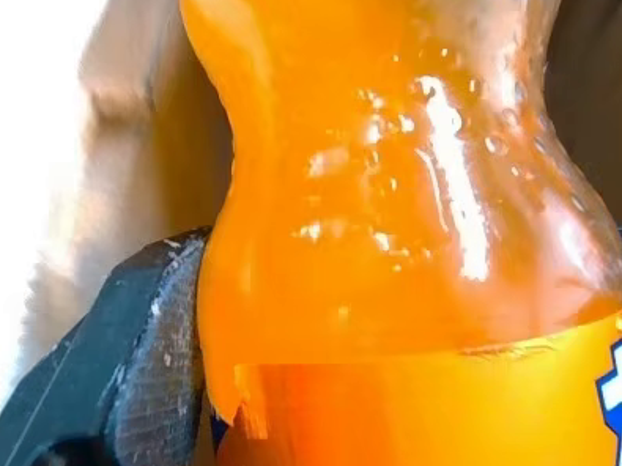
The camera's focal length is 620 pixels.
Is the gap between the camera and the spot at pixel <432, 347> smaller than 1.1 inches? No
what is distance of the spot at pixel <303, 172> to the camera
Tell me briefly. From the viewpoint of this photo, the spot at pixel <303, 172> is 3.1 inches away.
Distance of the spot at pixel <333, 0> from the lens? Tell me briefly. The camera sees the spot at pixel <333, 0> at a depth of 3.1 inches.
